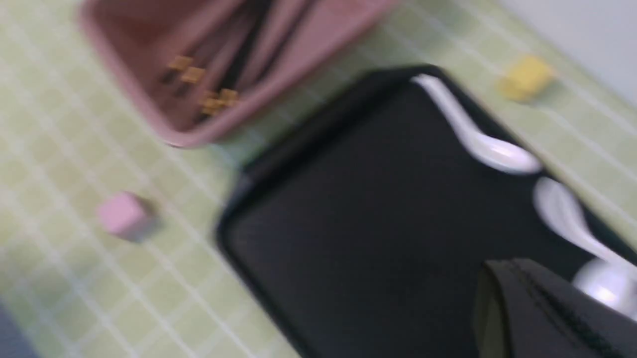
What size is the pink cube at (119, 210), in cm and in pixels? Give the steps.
Actual size ≈ 4.6 cm
Edges: (111, 198), (136, 234)
Size in the image = √((136 - 111)² + (234 - 198)²) = 44 px
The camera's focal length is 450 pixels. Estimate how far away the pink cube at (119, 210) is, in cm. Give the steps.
Distance from the camera = focal length · actual size / size in the image = 450 · 4.6 / 44 = 47.0 cm
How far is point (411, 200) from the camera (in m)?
0.48
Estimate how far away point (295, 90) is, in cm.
53.4
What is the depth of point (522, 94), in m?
0.49
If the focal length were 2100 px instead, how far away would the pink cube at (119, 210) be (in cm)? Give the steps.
Distance from the camera = focal length · actual size / size in the image = 2100 · 4.6 / 44 = 219.5 cm
